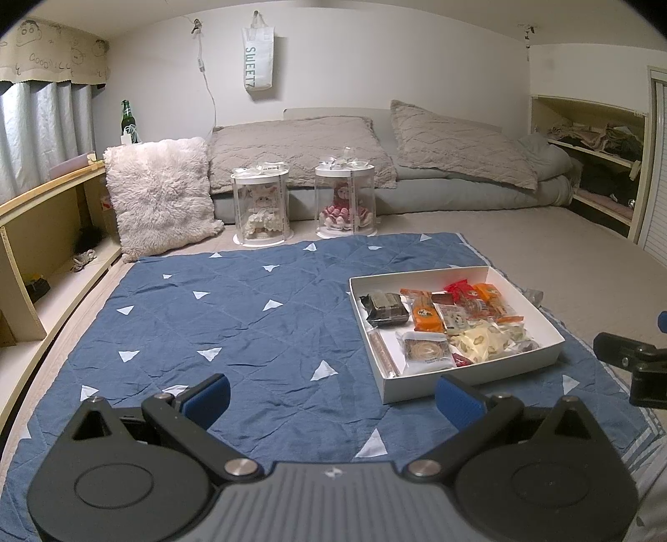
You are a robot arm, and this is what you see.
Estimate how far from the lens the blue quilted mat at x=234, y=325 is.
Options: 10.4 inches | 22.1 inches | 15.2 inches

22.1 inches

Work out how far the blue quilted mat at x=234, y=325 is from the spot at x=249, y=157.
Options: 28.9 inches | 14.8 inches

28.9 inches

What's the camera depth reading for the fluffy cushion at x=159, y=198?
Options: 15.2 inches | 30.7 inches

30.7 inches

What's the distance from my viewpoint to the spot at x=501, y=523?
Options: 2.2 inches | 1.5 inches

1.5 inches

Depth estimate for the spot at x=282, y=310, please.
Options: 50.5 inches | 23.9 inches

23.9 inches

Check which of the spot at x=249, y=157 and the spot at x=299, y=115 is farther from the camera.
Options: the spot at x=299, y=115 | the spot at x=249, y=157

the spot at x=299, y=115

